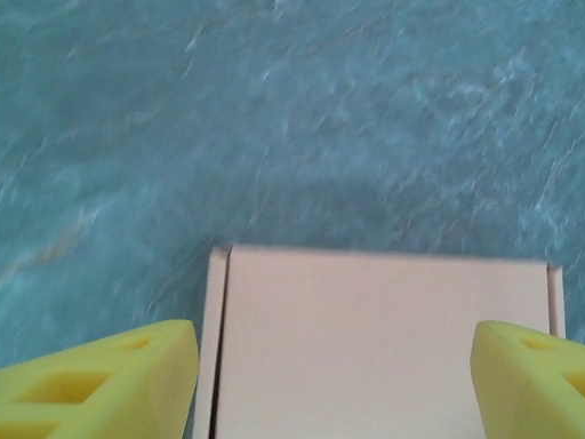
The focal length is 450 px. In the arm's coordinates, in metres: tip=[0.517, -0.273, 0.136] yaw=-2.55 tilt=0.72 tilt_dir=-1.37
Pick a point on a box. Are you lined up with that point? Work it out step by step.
Box: at (335, 350)
Going straight down, the gripper lands at: (271, 309)
Error right in the image ≈ 0.024 m
Error up in the image ≈ -0.016 m
Image right, in the arm's axes = (cos(yaw), sin(yaw)) = (cos(-2.55), sin(-2.55)) = (-0.830, -0.558)
Image up, in the arm's axes = (-sin(yaw), cos(yaw)) = (0.558, -0.830)
Move = error right * image right + error up * image up = 0.024 * (-0.830, -0.558) + (-0.016) * (0.558, -0.830) = (-0.029, 0.000) m
New position = tip + move = (0.517, -0.273) + (-0.029, 0.000) = (0.488, -0.273) m
Distance to move = sqrt((-0.029)^2 + 0.000^2) = 0.029 m
Lined up (within 0.02 m)? 0.029 >= 0.02, so no
